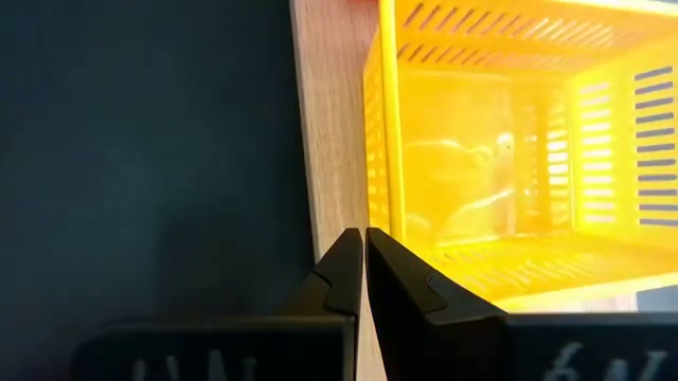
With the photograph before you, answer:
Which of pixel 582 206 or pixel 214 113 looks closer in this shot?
pixel 214 113

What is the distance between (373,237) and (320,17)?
0.123 meters

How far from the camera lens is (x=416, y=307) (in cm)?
6.0

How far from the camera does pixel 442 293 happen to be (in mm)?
65

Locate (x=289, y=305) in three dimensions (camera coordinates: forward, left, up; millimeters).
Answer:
(63, 9, -21)

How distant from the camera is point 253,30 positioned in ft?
0.632

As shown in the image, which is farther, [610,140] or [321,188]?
[610,140]

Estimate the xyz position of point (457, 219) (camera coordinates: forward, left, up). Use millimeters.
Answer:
(199, -68, -16)

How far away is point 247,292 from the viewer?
7.47 inches

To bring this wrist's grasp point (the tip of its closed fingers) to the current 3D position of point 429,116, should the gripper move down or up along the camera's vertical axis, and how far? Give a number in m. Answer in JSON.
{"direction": "up", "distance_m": 0.060}

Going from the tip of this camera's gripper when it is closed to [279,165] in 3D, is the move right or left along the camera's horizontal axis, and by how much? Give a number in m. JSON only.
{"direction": "left", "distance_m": 0.044}

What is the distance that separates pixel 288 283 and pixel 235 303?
0.100 feet

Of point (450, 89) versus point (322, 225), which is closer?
point (322, 225)

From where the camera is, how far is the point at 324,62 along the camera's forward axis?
0.169 m

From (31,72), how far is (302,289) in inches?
7.36

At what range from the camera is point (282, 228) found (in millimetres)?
195

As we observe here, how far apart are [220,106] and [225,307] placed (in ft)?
0.359

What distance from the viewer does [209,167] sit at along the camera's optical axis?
0.186m

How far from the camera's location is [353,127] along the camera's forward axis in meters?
0.174

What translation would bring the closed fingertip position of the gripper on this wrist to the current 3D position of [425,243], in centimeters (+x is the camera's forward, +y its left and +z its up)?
(8.5, -3.8, -1.1)

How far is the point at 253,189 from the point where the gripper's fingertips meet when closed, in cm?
10.2

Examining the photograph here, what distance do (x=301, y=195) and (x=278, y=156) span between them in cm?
2.6

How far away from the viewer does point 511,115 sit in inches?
8.11

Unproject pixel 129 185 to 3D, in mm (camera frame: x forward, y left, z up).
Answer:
(175, 107, 3)

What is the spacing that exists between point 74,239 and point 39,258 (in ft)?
0.055
